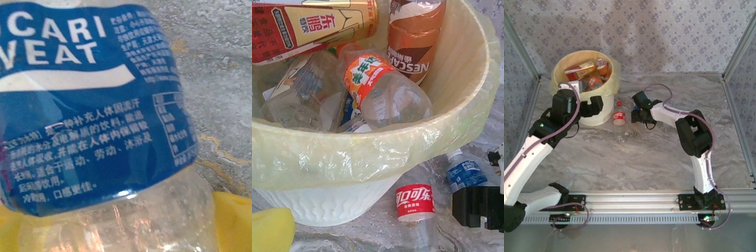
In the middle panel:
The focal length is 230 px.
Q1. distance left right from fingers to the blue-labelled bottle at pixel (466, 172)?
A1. right by 10.9 cm

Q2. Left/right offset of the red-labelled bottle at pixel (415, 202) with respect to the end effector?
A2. right by 1.5 cm

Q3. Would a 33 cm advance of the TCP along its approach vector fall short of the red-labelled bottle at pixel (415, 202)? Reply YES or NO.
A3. NO

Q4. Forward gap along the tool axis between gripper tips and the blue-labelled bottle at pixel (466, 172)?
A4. 27.5 cm

